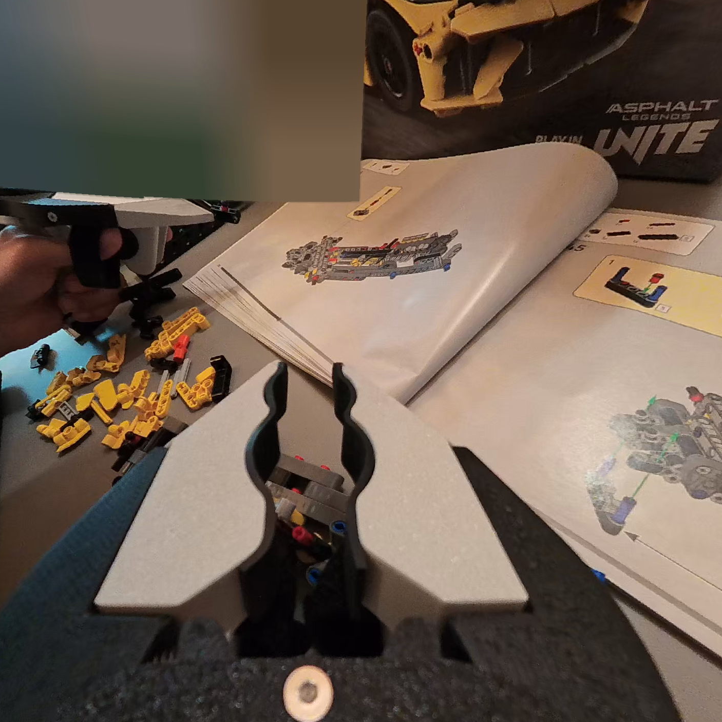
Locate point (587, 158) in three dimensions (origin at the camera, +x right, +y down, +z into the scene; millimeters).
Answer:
(121, -108, 261)

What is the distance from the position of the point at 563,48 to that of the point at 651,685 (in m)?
0.32

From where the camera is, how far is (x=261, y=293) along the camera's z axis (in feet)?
1.07

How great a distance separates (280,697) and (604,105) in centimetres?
33.0

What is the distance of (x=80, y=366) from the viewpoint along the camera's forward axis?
0.33m

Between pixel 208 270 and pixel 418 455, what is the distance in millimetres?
337

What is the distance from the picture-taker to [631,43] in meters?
0.25

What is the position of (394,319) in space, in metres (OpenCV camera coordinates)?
(0.016, -0.021, 0.246)

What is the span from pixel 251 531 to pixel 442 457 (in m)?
0.04

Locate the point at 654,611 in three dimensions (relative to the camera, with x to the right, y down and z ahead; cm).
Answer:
(9.2, 8.1, 13.5)

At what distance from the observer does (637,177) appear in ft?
0.95

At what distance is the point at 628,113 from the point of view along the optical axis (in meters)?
0.27

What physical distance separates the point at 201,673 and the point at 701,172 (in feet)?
1.09

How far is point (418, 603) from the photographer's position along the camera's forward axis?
0.06 meters

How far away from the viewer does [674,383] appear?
18.7 centimetres

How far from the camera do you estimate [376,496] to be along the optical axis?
0.263 ft

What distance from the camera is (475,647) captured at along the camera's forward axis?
0.06 m
